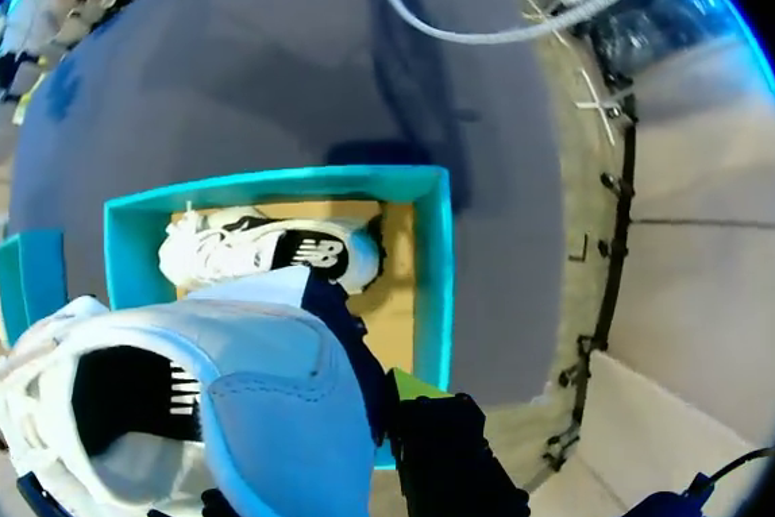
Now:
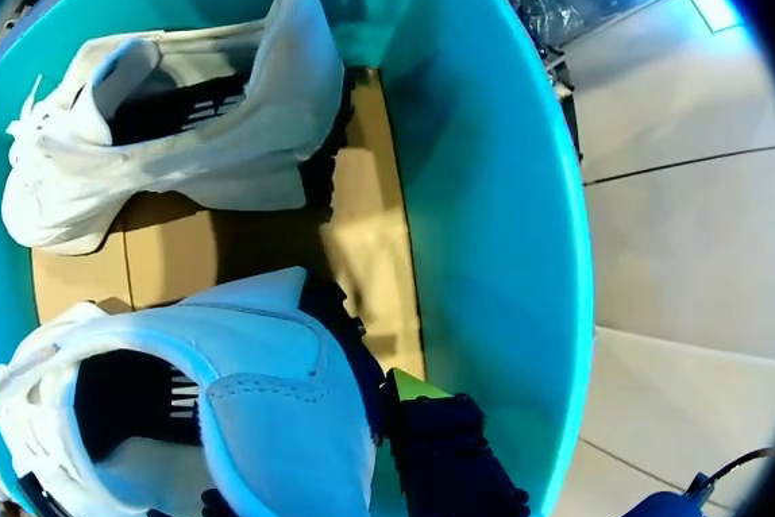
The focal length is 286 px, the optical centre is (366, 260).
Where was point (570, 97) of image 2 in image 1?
[632, 129]
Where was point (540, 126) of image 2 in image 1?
[442, 321]
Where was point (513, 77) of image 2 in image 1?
[442, 294]
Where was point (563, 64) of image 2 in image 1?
[632, 94]
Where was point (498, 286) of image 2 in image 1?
[431, 361]
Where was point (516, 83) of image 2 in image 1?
[442, 298]
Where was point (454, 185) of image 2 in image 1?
[428, 309]
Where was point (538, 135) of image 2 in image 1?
[442, 322]
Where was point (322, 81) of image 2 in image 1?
[367, 279]
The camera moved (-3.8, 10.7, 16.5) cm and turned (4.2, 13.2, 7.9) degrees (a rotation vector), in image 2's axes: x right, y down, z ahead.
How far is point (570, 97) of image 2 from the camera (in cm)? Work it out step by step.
In image 1: (632, 129)
Lens distortion: too large to triangulate
Depth by eye ≈ 116.2 cm
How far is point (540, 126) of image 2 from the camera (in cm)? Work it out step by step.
In image 1: (442, 321)
Lens distortion: too large to triangulate
Depth by eye ≈ 7.3 cm
